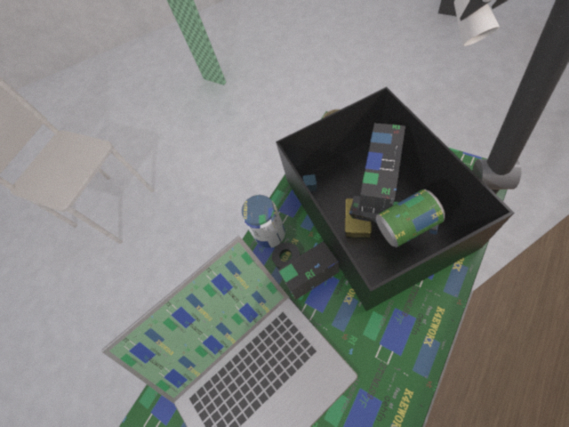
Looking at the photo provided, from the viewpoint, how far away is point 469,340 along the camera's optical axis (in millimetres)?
1258

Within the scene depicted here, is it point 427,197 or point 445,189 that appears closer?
point 427,197

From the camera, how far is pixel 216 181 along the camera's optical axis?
2114mm

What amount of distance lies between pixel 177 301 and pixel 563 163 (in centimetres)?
208.5

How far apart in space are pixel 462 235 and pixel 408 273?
254 mm

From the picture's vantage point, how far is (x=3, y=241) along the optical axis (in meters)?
2.182

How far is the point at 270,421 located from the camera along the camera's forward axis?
649 millimetres

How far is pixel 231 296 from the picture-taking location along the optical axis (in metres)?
0.692

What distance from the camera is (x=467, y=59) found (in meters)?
2.232

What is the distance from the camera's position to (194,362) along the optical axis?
2.269 feet

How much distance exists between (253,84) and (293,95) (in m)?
0.349

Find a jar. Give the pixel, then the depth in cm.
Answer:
(263, 221), 71.6 cm

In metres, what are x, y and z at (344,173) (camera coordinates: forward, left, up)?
(0.897, -0.163, 0.107)

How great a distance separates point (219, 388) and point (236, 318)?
5.77 inches

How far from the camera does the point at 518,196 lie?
172.8cm

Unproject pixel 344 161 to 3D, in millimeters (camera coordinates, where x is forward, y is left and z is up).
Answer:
(916, -166, 144)

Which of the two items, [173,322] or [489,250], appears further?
[489,250]

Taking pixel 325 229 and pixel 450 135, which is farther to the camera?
pixel 450 135

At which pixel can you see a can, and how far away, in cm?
[410, 218], 62.7 cm

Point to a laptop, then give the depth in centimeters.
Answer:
(234, 349), 72.5 centimeters

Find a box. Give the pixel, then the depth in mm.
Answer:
[309, 269], 711 mm
